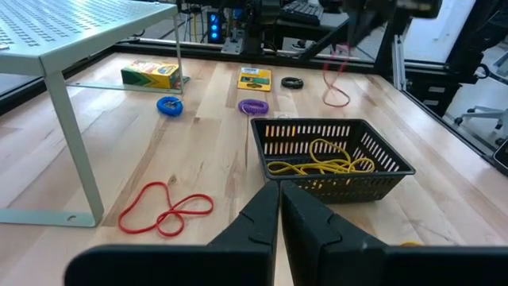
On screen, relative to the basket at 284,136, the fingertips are lower.
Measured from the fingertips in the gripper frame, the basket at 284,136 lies 1.0 inches to the right, 1.9 inches down and 8.8 inches forward.
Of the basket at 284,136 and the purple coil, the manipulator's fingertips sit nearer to the basket.
